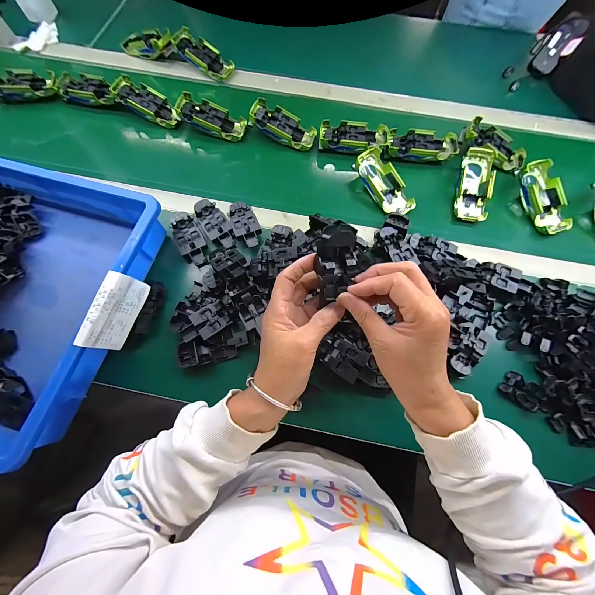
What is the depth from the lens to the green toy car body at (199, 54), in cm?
56.8
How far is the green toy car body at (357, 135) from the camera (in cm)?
51.0
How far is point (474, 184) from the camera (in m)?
0.46
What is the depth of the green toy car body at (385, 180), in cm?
47.4
